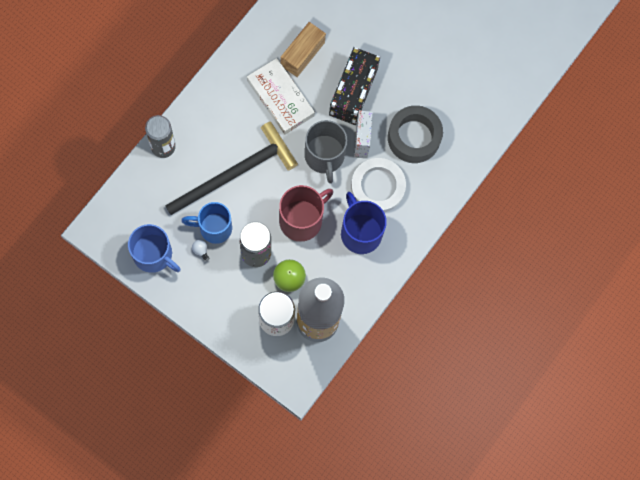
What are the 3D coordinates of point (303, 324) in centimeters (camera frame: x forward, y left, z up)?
(258.1, 3.3, -16.7)

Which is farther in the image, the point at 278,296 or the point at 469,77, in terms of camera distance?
the point at 469,77

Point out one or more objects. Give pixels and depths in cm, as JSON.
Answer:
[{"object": "bottle", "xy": [319, 309], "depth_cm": 245.1}, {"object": "box", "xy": [280, 96], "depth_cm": 280.1}]

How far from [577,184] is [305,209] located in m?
1.122

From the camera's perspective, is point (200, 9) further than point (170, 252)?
Yes

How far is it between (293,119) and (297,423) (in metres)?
0.973

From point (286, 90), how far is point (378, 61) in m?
0.207

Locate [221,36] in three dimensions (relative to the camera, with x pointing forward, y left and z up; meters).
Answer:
(3.671, 0.277, 0.573)

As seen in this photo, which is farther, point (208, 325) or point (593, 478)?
point (593, 478)

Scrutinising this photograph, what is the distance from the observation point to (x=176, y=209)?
2.741m

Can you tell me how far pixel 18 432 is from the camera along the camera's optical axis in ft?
11.131

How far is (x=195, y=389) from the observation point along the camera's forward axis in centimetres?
343.5

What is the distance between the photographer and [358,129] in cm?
272.4

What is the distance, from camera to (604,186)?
3606mm

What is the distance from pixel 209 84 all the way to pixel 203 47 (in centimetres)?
85.9

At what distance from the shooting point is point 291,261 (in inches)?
105.92

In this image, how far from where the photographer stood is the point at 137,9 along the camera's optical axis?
3682 mm

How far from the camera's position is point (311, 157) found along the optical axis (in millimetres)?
2721
